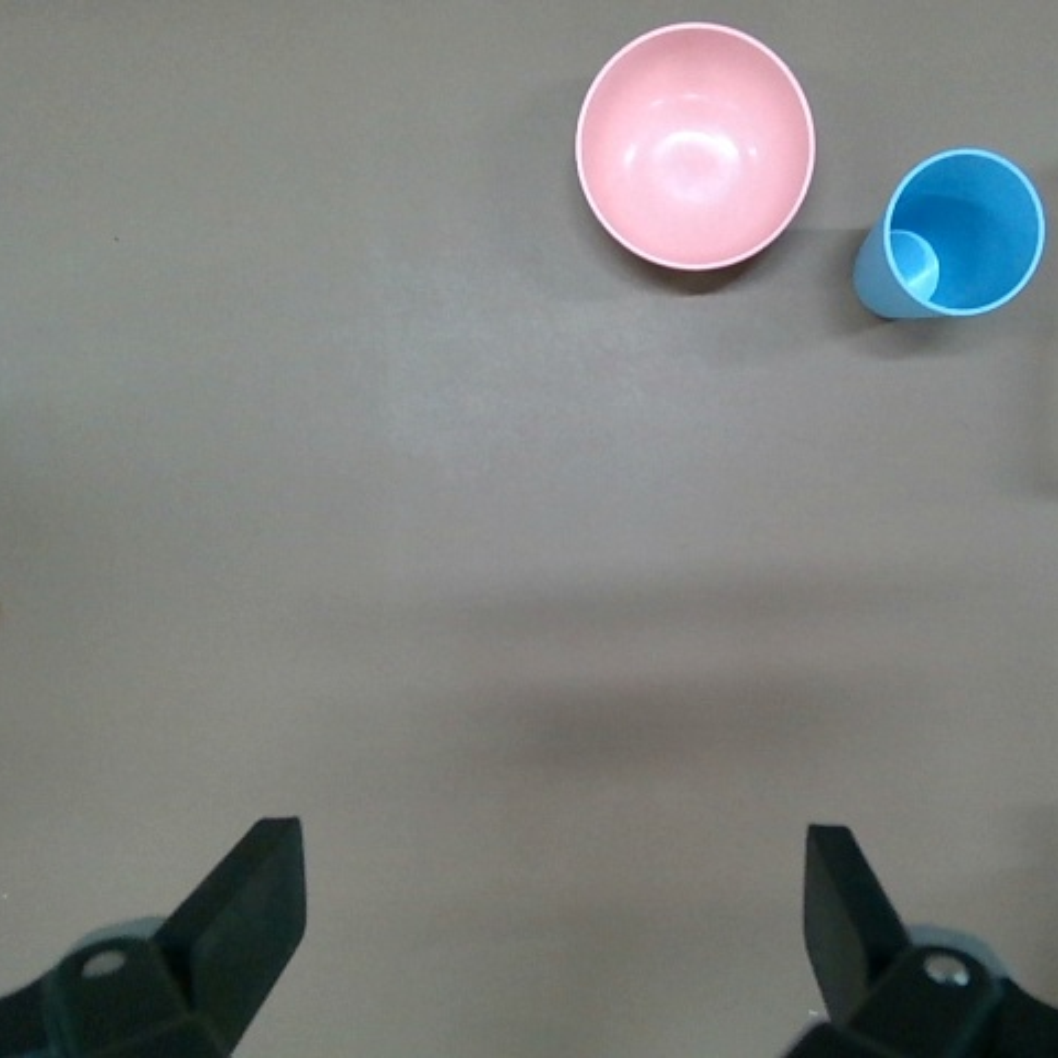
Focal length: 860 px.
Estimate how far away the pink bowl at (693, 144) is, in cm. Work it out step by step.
True span ≈ 13.6 cm
Edge pixels: (579, 130), (812, 163)
Span in the image = √((812 − 579)² + (163 − 130)²) = 235 px
Depth = focal length × true span / span in the image = 860 × 13.6 / 235 = 49.8 cm
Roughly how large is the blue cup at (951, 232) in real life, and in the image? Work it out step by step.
True span ≈ 8.7 cm
Edge pixels: (870, 235), (1044, 229)
Span in the image = √((1044 − 870)² + (235 − 229)²) = 174 px
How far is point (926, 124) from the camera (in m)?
0.53
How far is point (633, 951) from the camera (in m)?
0.58
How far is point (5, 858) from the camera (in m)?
0.57
